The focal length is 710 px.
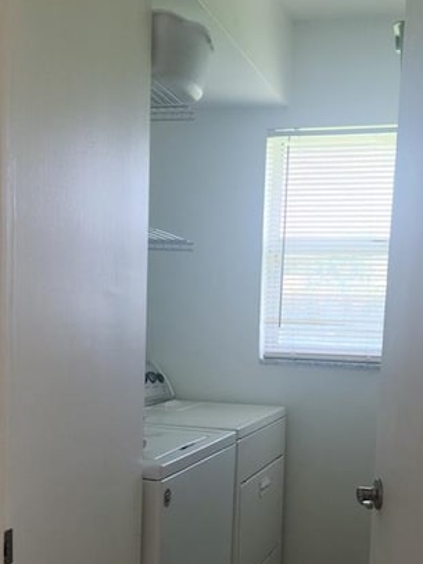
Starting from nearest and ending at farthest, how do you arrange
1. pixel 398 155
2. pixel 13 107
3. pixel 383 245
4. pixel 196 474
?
pixel 13 107 → pixel 398 155 → pixel 196 474 → pixel 383 245

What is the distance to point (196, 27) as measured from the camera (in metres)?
2.05

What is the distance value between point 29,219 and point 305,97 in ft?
7.18

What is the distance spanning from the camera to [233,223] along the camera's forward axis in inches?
127

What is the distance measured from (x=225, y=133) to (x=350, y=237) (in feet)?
2.35

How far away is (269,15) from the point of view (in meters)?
2.90

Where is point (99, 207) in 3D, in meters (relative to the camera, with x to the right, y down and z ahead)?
(-0.23, -0.15, 1.51)

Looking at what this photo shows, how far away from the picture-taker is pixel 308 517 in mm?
3056

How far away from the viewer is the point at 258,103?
3153 mm

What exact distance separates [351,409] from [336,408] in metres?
0.07

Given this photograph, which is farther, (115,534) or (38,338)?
(115,534)

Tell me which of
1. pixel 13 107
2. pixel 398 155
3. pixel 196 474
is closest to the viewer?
pixel 13 107

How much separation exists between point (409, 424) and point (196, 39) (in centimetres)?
126

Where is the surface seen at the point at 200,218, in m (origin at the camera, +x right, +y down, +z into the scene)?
(-0.05, -0.27, 3.25)

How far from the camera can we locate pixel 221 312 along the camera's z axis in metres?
3.20

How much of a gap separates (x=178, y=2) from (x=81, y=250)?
3.50ft

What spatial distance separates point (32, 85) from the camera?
1.25m

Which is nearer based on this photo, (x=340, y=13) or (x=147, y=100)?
(x=147, y=100)

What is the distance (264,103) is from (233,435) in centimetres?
151

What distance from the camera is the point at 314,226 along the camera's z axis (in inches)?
124

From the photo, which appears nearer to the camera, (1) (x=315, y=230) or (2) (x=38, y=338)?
(2) (x=38, y=338)

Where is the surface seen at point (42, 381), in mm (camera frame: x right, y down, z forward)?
(-305, 181, 1268)

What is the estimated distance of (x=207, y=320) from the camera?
3219mm
